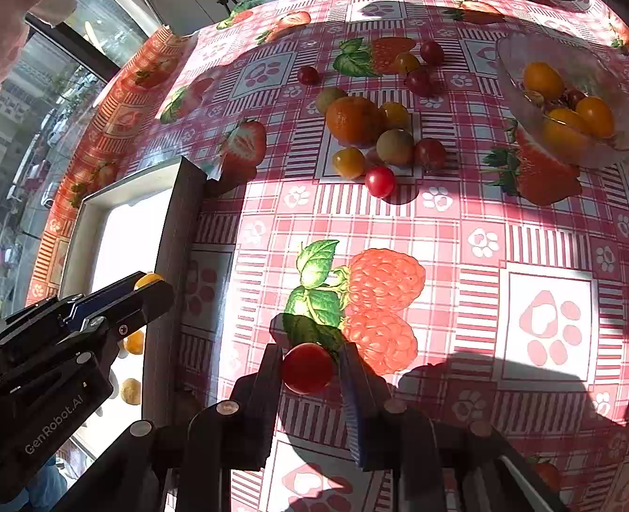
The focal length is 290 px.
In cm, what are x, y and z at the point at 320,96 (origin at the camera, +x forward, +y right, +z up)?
(20.9, 0.5, 12.8)

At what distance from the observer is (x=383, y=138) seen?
6.84 inches

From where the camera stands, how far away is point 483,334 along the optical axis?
13.9 centimetres

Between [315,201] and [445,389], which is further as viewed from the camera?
[315,201]

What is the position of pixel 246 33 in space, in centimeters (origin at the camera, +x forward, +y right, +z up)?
(34.6, -10.2, 35.1)

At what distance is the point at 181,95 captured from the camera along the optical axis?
0.34 m

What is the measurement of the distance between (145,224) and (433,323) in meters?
0.28

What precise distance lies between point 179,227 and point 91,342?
140 millimetres

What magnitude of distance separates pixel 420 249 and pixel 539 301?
0.08m

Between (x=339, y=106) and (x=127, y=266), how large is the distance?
0.25 meters

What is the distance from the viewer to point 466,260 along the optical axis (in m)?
0.15

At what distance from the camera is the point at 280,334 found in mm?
180

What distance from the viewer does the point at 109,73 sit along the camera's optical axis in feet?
3.54

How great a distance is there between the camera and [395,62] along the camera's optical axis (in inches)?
8.15

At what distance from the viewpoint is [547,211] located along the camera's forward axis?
0.14 meters

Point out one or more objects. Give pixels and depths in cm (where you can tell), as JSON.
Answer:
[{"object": "red cherry tomato", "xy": [308, 367], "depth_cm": 10.9}, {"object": "tray", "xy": [127, 188], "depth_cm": 26.8}, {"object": "glass bowl", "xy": [608, 113]}]

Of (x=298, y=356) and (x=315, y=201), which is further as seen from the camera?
(x=315, y=201)

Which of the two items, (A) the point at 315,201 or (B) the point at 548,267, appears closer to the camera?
(B) the point at 548,267
